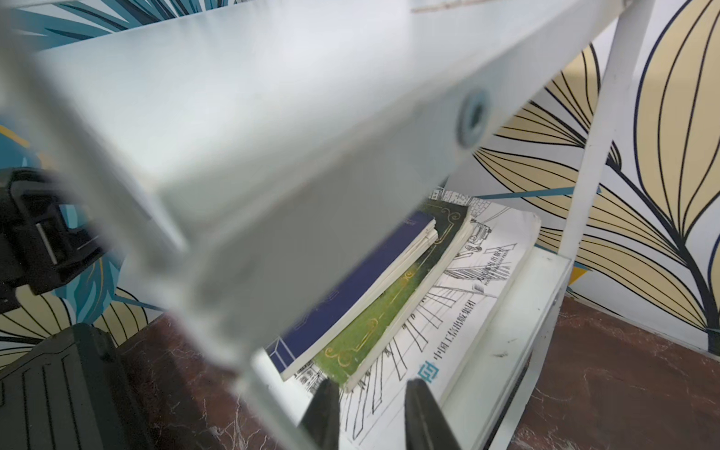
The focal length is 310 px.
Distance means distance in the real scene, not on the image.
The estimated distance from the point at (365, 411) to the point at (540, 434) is 23.9 cm.
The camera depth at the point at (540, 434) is 29.6 cm.
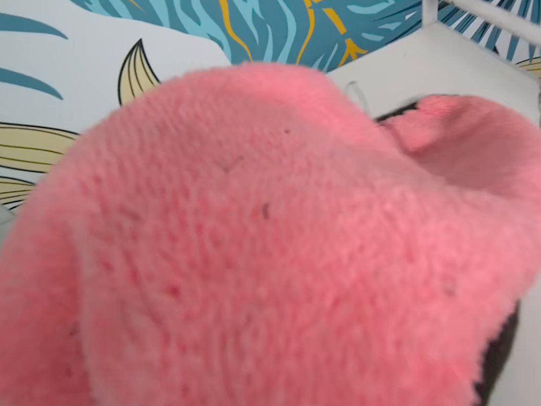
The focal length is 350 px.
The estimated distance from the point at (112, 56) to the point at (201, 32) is 8.7 cm.
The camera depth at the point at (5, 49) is 32.7 cm.
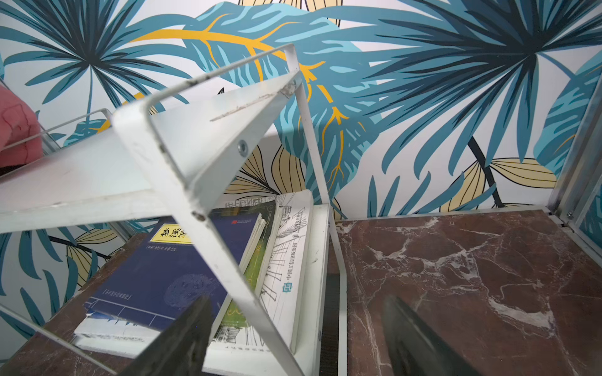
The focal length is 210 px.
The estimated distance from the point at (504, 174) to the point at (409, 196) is 17.3 cm.
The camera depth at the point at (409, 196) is 48.9 cm.
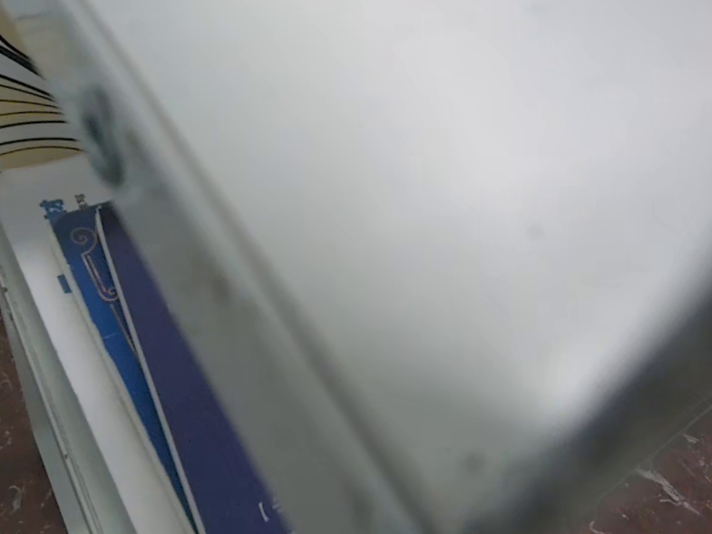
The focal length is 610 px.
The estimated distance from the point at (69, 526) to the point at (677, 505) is 41.5 cm.
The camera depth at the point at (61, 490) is 33.3 cm.
